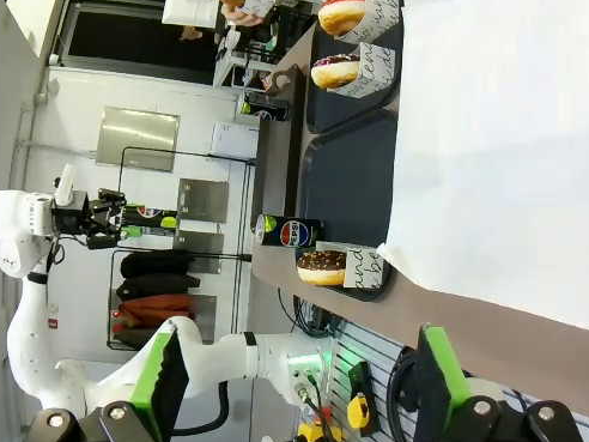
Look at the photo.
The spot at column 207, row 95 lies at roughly 3364 mm from the camera.
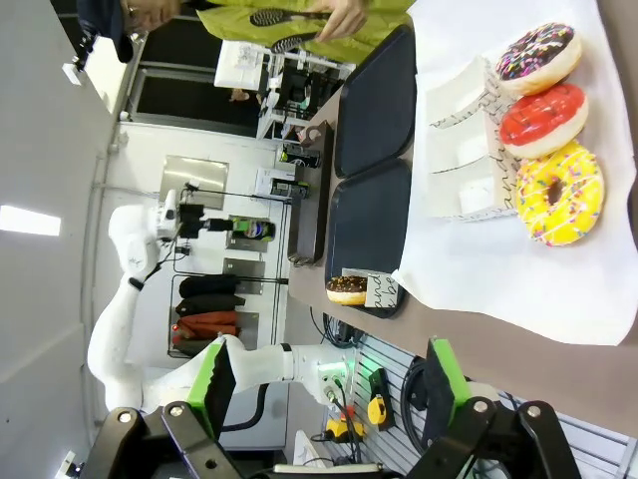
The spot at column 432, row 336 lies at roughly 460 mm from the camera.
